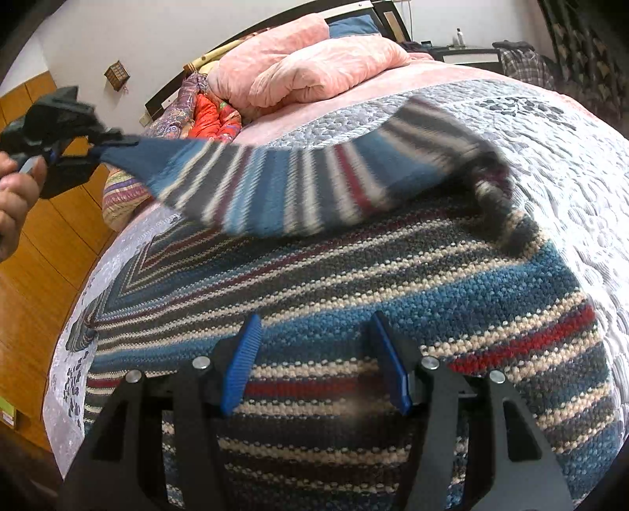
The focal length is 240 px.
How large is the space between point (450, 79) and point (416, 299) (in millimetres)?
605

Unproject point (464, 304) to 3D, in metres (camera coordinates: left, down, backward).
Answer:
(-0.071, 0.022, -0.098)

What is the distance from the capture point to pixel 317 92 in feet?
1.903

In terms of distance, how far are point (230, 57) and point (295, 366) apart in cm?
106.5

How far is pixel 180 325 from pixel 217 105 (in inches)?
35.51

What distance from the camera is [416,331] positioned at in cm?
10.3

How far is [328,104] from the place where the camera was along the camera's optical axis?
1.761 ft

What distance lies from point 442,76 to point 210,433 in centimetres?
73.7

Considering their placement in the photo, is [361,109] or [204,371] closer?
[204,371]

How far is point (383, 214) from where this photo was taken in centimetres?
16.5

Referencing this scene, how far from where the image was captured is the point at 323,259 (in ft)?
0.533

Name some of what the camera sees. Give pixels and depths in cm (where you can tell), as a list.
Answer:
- striped knit sweater [354,298]: 13.1 cm
- grey quilted bedspread [558,157]
- sleeve [283,184]

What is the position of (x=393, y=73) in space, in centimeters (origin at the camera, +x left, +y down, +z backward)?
(-26.4, -62.3, -60.9)

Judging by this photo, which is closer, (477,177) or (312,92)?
(477,177)

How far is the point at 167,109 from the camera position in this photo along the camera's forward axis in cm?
66.5

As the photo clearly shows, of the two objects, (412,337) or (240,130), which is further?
(240,130)

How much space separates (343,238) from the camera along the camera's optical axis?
16.7 cm

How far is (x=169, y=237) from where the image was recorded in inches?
13.38
